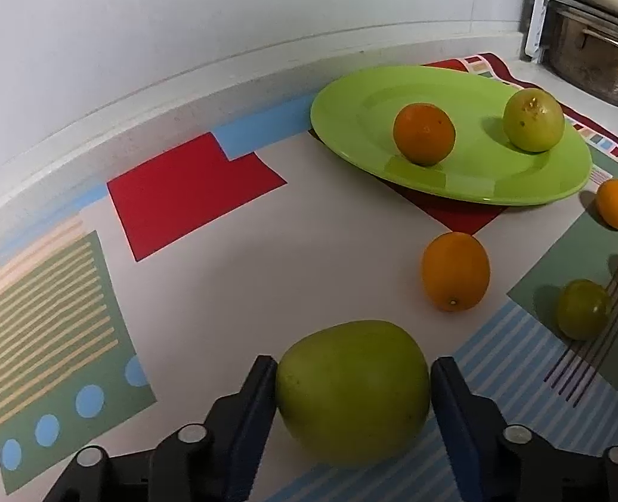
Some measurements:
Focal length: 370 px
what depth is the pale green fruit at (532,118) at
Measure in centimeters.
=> 21 cm or so.
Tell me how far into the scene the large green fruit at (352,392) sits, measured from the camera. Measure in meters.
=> Roughly 0.09 m from the viewpoint.
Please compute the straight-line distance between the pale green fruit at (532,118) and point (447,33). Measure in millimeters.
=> Around 222 mm.
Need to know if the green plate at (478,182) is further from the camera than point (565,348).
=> Yes
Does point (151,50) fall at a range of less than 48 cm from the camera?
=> Yes
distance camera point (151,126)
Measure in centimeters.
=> It's 24 cm away.
